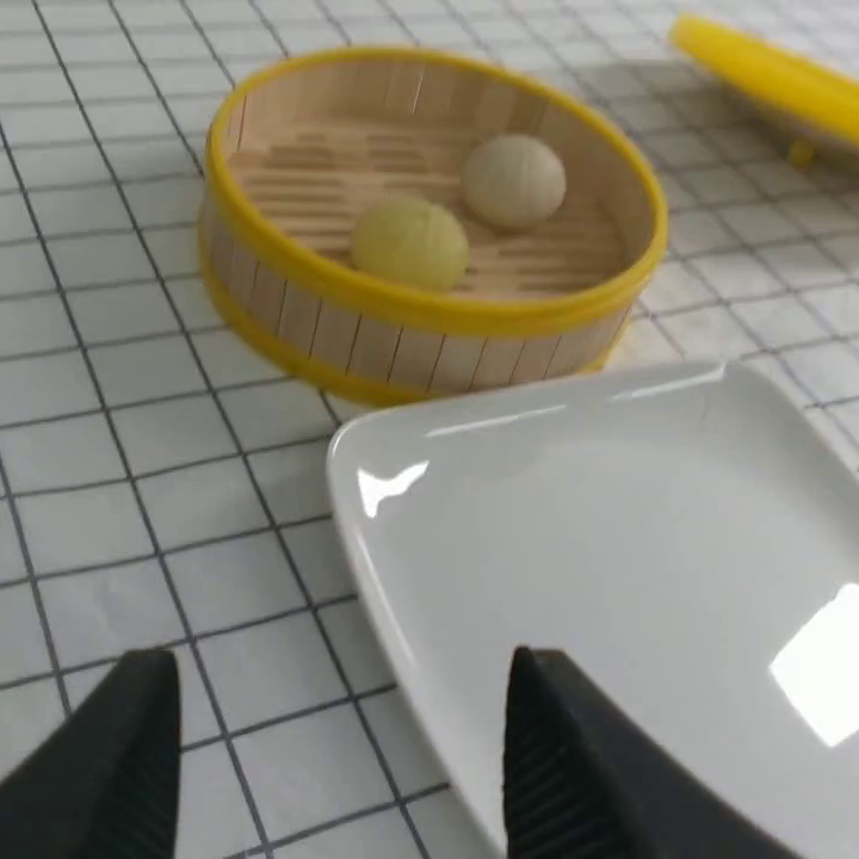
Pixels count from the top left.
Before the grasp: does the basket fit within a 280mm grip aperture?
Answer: yep
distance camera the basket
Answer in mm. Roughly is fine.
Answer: 448
